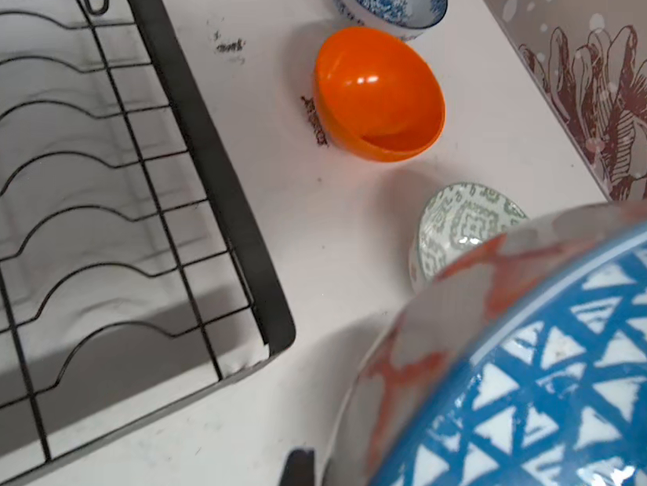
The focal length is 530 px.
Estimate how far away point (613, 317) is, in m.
0.114
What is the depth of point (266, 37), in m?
0.468
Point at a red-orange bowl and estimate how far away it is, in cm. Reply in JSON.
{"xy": [381, 104], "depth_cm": 44.8}
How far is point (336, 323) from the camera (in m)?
0.373
